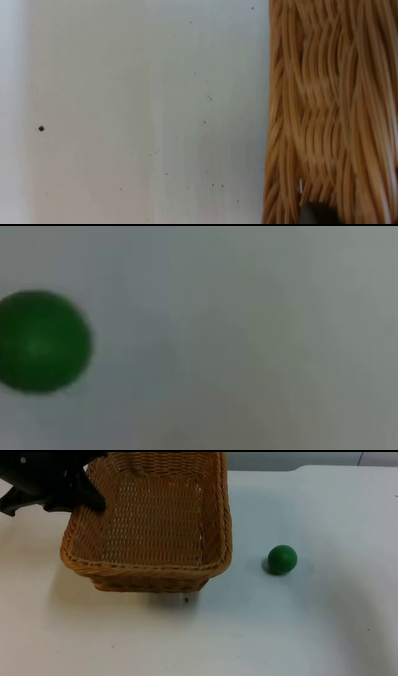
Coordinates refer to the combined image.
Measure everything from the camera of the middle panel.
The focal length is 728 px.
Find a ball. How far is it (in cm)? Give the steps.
Location: (34, 340)
Endpoints: (35, 289), (35, 394)
Apparent span = 394 − 289 = 105 px
Real span ≈ 4.3 cm
Distance = focal length × real span ÷ apparent span = 728 × 4.3 ÷ 105 = 29.8 cm
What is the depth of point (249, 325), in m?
0.335
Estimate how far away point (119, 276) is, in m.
0.340
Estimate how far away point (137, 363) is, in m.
0.327
